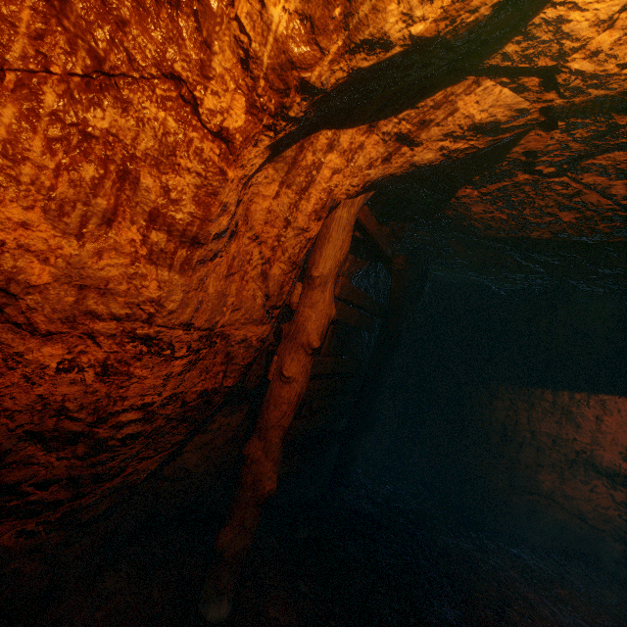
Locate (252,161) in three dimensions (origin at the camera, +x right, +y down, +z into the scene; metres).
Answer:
(-0.39, -0.98, 2.02)

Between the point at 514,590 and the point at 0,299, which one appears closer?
the point at 0,299

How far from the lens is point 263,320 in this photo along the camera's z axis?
2893mm

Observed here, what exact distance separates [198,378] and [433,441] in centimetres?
601

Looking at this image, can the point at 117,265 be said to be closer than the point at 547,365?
Yes

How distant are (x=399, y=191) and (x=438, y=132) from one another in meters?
1.50

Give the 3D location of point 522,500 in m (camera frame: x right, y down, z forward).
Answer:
(3.99, 3.56, 5.98)

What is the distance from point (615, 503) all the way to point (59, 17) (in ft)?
29.8

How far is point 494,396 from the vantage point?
6.29 m

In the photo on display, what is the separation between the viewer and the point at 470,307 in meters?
6.92

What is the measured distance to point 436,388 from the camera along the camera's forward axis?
7.05m

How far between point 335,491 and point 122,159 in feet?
18.1

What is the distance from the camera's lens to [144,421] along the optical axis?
7.91ft

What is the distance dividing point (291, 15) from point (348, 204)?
4.69ft

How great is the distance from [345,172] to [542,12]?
1.38 metres

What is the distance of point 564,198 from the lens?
110 inches

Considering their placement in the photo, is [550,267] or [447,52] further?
[550,267]

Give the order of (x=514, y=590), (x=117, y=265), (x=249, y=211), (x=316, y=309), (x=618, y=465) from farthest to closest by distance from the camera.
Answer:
(x=618, y=465) > (x=514, y=590) > (x=316, y=309) > (x=249, y=211) > (x=117, y=265)

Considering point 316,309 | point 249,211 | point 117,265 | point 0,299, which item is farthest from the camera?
point 316,309

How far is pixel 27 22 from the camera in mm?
1294

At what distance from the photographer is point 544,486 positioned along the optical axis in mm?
5957

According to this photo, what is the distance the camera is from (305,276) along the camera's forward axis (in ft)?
9.48

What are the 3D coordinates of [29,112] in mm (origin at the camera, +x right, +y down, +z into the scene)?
(-1274, -904, 1408)
